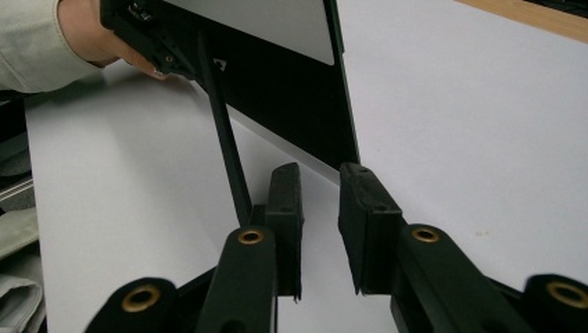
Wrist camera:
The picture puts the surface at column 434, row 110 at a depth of 268 mm.
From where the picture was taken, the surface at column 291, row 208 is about 77 mm away.
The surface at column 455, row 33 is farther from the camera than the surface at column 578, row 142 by 108 mm.
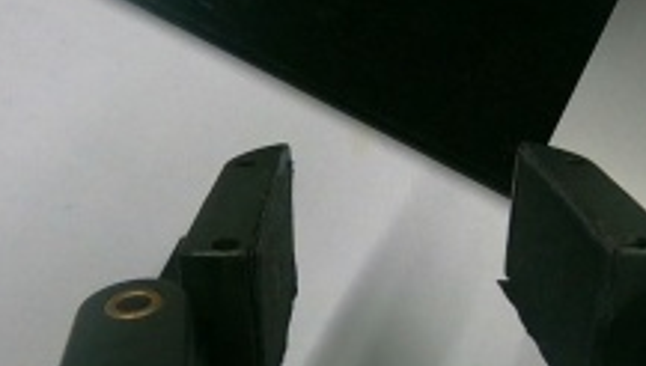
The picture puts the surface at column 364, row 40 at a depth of 163 mm.
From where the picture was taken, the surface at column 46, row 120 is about 147 mm away.
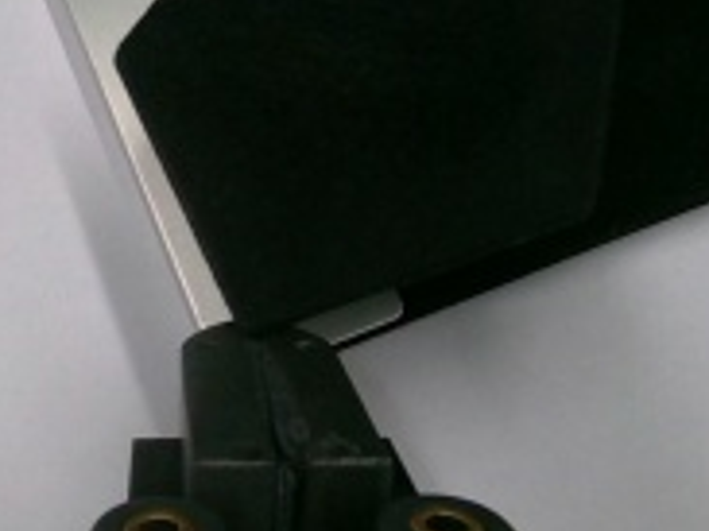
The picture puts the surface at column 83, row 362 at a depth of 125 mm.
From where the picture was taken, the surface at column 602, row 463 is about 129 mm away.
